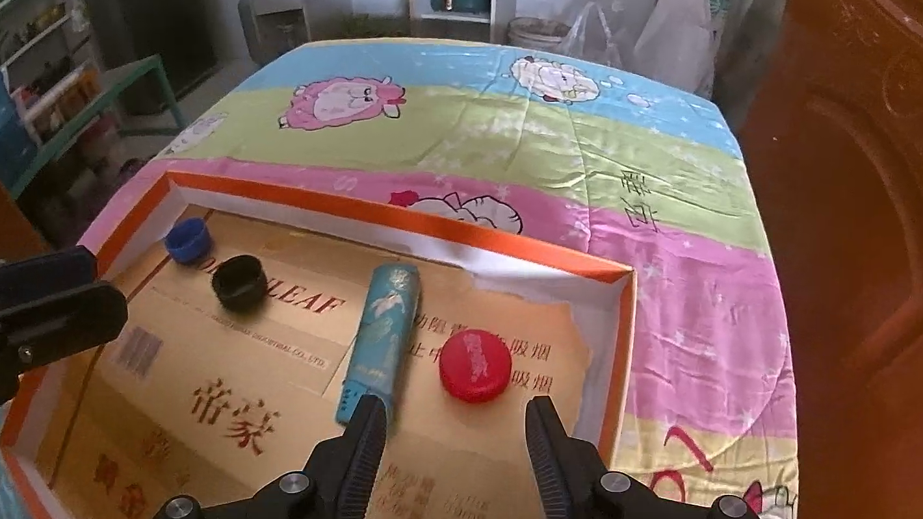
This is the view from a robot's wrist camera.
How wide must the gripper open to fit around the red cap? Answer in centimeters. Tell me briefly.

The red cap: about 3.0 centimetres.

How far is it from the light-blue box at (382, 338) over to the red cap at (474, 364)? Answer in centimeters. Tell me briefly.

Looks like 3.9 centimetres.

